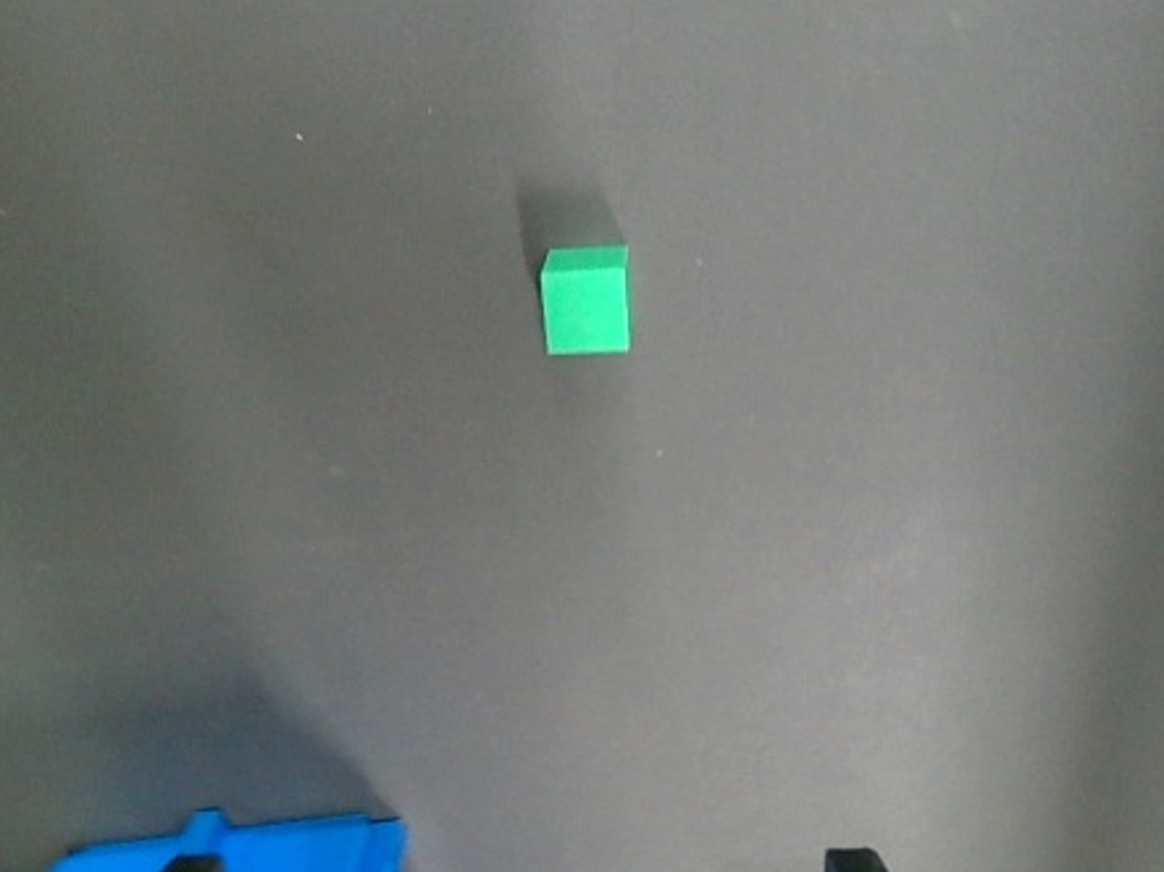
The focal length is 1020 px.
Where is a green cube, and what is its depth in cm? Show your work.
Location: (582, 279)
Edge pixels: (585, 248), (585, 353)
Apparent span = 353 - 248 = 105 px
Actual span ≈ 4.5 cm
Distance = focal length × actual span / apparent span = 1020 × 4.5 / 105 = 43.7 cm
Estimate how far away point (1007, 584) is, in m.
0.519
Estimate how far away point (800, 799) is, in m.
0.608
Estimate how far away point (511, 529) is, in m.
0.523
